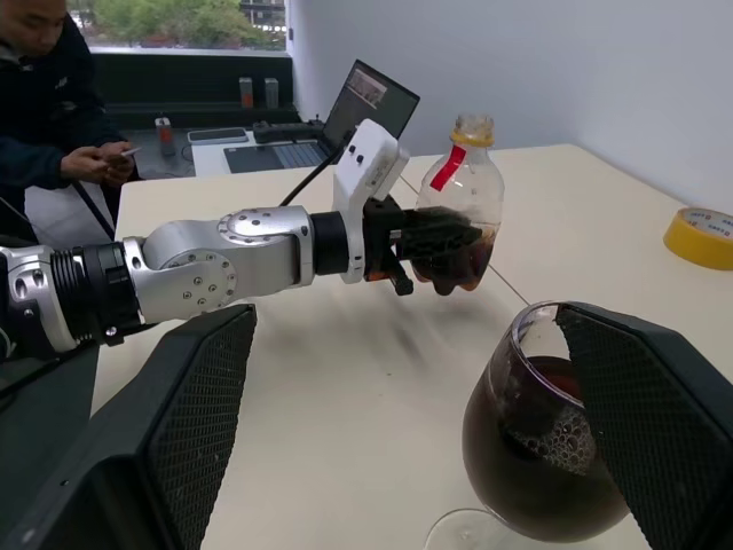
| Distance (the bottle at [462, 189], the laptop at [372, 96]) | 0.664 meters. |
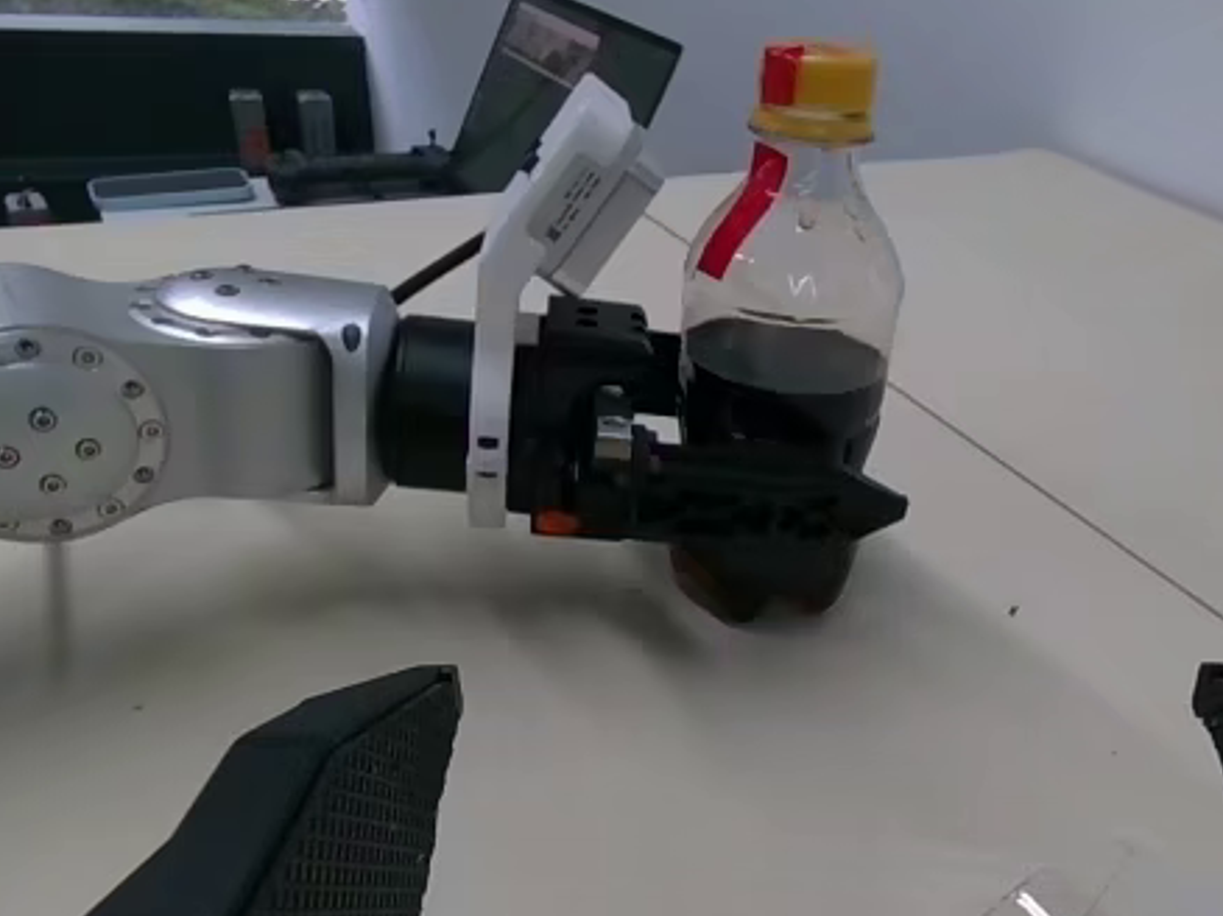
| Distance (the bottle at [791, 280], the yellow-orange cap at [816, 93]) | 0.047 meters. |
